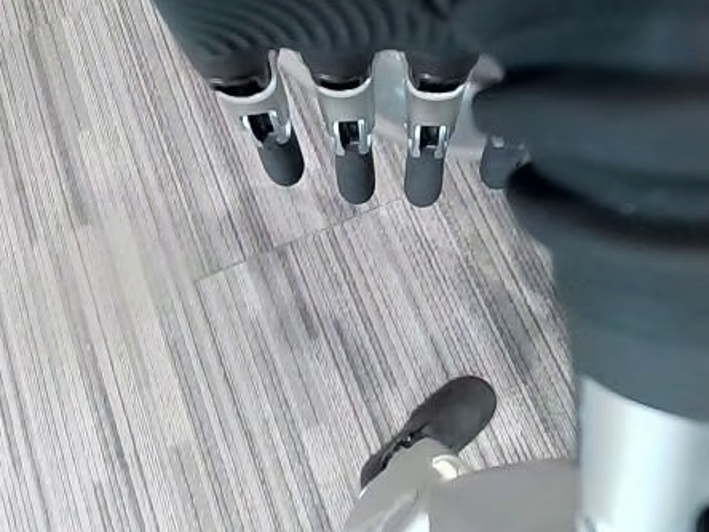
**Question:** How much is the distance from the spot at pixel (529, 317) to the spot at pixel (558, 237)? I need it in centimeters.
**Answer:** That's roughly 52.6 centimeters.

**Question:** Tell which is farther away: the spot at pixel (360, 69) or the spot at pixel (203, 457).
**Answer:** It's the spot at pixel (203, 457).

**Question:** The spot at pixel (203, 457) to the spot at pixel (179, 312), how far? I need it in centimeters.
**Answer:** Estimated: 17.2 centimeters.

**Question:** What distance separates the spot at pixel (529, 317) from the camera? I need it in centimeters.
**Answer:** 55.7 centimeters, roughly.

**Question:** Of the spot at pixel (558, 237) and the spot at pixel (286, 476), is the latter farther from the camera? True or false?
**Answer:** true

**Question:** 200 centimeters: is the spot at pixel (179, 312) farther than that from the camera? True or false?
**Answer:** false

**Question:** what is distance of the spot at pixel (368, 404) to the camera
I need it in centimeters.
**Answer:** About 56.6 centimeters.

**Question:** I'd like to know the distance between the spot at pixel (286, 476) and the spot at pixel (368, 404). I need it in centimeters.
**Answer:** approx 12.1 centimeters

